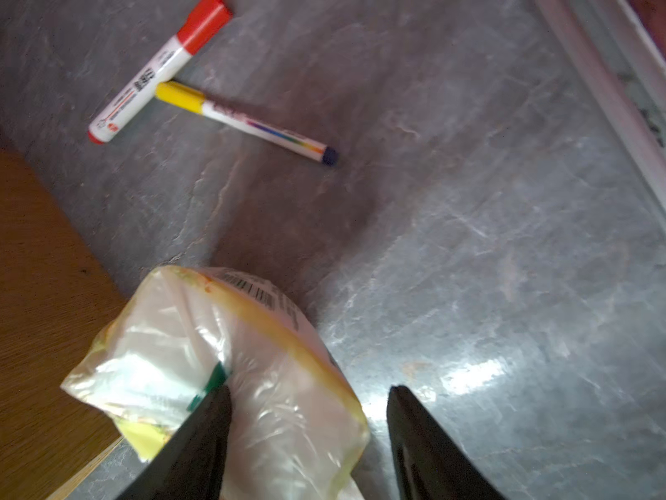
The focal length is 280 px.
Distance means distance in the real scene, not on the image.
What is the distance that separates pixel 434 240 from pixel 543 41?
4.22 inches

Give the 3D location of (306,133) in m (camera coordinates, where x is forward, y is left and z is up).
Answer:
(0.182, 0.018, 0.071)

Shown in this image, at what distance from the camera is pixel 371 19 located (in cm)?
16.6

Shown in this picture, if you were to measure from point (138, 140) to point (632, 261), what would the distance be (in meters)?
0.325

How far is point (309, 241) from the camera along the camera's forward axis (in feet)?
0.628

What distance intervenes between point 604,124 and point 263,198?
191 millimetres

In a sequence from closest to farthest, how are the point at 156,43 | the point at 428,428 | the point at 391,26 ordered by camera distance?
1. the point at 428,428
2. the point at 391,26
3. the point at 156,43

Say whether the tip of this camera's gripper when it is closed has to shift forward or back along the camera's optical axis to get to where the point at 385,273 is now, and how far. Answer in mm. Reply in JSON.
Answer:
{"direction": "forward", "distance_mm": 89}

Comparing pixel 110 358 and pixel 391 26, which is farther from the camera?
pixel 391 26

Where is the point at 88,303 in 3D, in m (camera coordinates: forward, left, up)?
(0.207, 0.197, -0.041)

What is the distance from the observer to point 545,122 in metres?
0.158

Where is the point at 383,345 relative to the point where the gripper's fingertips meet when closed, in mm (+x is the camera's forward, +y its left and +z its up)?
(95, -42, -10)

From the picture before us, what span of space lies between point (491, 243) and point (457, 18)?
117 millimetres

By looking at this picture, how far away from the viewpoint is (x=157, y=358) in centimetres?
8.5

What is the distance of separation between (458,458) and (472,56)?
0.176 meters

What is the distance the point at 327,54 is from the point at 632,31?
150 mm

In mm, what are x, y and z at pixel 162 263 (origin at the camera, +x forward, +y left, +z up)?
(219, 142, -10)

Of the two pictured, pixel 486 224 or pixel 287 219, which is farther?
pixel 287 219

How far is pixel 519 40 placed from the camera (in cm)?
15.5

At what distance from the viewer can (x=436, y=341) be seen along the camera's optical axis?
18.4 centimetres

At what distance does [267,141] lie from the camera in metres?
0.188

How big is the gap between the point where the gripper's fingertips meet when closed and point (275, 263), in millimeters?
116

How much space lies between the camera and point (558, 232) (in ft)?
0.536

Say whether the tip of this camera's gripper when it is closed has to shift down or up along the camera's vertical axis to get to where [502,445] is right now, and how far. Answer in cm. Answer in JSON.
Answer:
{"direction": "down", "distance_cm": 6.2}

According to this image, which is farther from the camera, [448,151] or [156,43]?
[156,43]

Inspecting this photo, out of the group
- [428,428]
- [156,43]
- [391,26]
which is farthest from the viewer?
[156,43]

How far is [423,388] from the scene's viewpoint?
0.620ft
